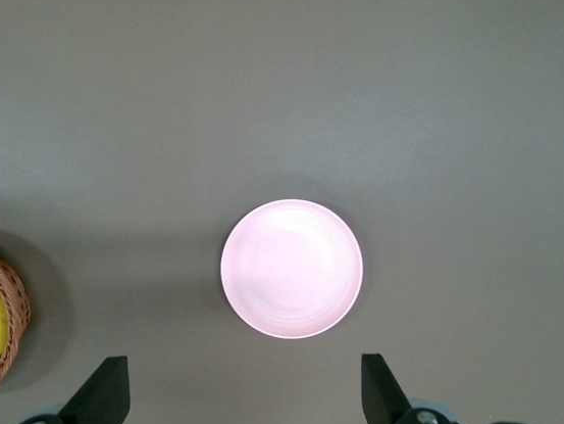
(1) Figure out the depth difference between point <280, 277> and the closer point <387, 368>
In cm, please.
Solution: Around 42.9 centimetres, I think.
(2) From this vantage point, how far off is point <196, 181> (cm)?
Solution: It's roughly 56.3 centimetres from the lens.
(3) Between point <401, 27> and point <185, 314>, how far is it (cm)?
Solution: That's roughly 50.8 centimetres.
(4) Depth estimate for point <437, 7>, please. In cm, please.
Solution: The depth is 54.4 centimetres.
(5) How far is point <387, 368> from point <437, 7> (cm)?
Solution: Straight line: 55.6 centimetres.
(6) how far away is point <51, 196> from the camera in this shot
In cm, please.
Solution: About 56.6 centimetres from the camera.
(7) For the log: distance between point <51, 196> and point <196, 181> (cm)?
Solution: Around 21.6 centimetres, point to point.
(8) Estimate the camera's range to point <185, 314>. In cm, please.
Solution: 57.7 centimetres or so.
